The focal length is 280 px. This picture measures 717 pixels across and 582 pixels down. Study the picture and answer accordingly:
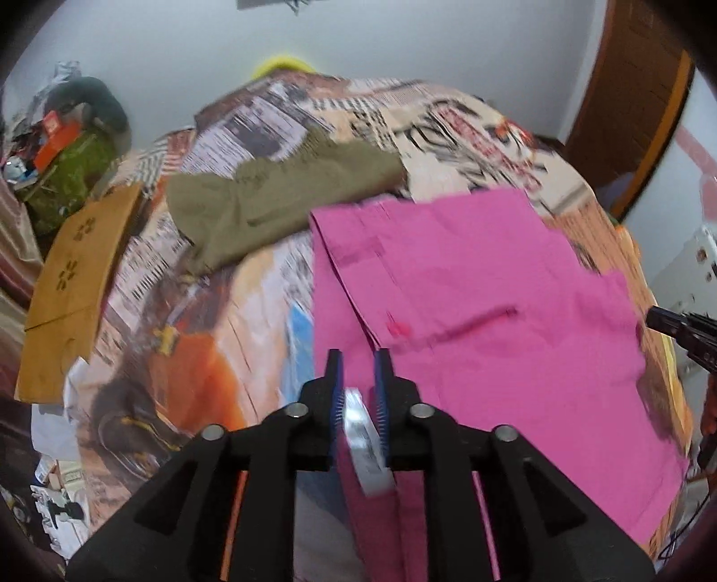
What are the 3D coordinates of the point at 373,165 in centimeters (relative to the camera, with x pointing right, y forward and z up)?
(1.5, 29.7, 14.2)

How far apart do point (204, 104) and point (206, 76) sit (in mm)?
154

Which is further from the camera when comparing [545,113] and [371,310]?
[545,113]

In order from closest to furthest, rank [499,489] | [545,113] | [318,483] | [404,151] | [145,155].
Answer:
[499,489] → [318,483] → [404,151] → [145,155] → [545,113]

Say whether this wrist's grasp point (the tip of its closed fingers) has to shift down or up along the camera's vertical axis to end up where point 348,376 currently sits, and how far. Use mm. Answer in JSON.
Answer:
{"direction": "down", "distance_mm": 20}

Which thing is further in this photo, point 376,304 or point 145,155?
point 145,155

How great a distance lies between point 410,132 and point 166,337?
0.495 m

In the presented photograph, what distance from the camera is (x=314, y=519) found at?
0.381ft

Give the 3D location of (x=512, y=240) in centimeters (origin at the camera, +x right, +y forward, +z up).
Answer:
(17.8, 28.2, 5.6)

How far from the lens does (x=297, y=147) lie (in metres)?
0.384

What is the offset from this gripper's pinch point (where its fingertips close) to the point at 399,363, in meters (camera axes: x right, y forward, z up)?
(0.026, 0.041, -0.014)

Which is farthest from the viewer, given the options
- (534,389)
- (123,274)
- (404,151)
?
(404,151)

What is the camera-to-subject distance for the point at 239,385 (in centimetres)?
19.3

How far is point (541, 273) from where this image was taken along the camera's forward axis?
0.237 m

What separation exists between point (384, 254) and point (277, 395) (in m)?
0.151

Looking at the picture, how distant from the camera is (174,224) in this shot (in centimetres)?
30.2

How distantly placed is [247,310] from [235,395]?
7.2cm

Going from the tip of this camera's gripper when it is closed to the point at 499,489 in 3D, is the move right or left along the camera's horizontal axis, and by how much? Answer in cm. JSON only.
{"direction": "right", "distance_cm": 3.6}

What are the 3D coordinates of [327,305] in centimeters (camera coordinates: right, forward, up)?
(-2.4, 20.8, -1.3)

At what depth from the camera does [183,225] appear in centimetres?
30.3

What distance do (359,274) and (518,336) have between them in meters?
0.142

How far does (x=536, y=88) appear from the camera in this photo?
1.232 metres

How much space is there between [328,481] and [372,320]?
11.1 cm

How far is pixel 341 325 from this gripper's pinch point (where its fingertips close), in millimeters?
63

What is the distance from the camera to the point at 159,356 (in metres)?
0.215

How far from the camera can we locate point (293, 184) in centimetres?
32.6

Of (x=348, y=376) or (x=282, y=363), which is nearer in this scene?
(x=348, y=376)
